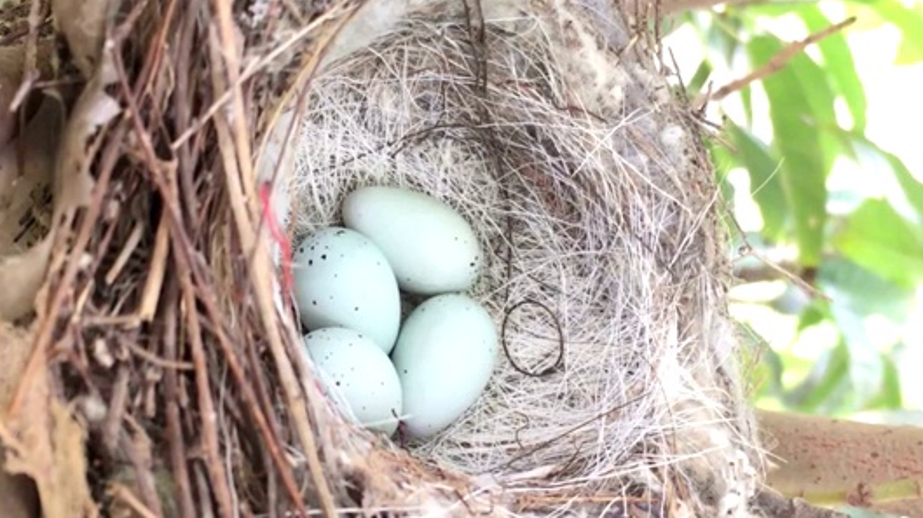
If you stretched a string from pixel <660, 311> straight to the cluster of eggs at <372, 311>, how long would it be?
roughly 41 millimetres
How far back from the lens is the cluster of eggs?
Its depth is about 254 millimetres.
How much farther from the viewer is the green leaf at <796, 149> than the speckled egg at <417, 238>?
I'd say 64 millimetres.
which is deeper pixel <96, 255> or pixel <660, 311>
Pixel <660, 311> lies farther out.
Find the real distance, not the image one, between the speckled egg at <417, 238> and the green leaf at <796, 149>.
Roughly 93 millimetres in a straight line.
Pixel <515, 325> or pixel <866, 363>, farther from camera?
Pixel <866, 363> is the farther one.
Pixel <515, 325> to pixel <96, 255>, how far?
Around 91 millimetres.
